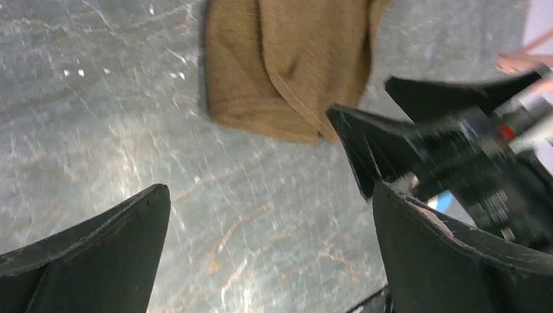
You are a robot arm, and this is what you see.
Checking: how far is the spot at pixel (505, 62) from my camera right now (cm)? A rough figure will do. 50 cm.
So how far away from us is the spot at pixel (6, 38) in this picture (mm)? 172 mm.
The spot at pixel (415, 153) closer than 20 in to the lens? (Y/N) Y.
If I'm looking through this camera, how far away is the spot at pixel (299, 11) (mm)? 250 mm.
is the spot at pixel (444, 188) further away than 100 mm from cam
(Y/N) Y.
